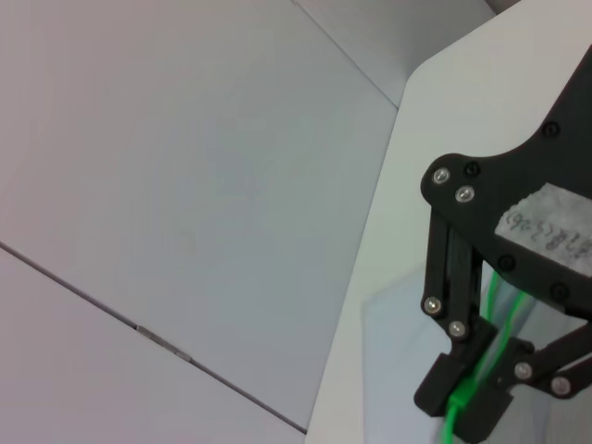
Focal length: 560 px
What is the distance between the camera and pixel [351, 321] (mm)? 511
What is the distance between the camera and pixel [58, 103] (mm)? 407
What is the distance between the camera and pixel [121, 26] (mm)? 463
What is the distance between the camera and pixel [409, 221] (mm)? 540
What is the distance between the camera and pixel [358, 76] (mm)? 681
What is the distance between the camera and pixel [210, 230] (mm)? 463
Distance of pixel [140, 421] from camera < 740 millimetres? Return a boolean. true
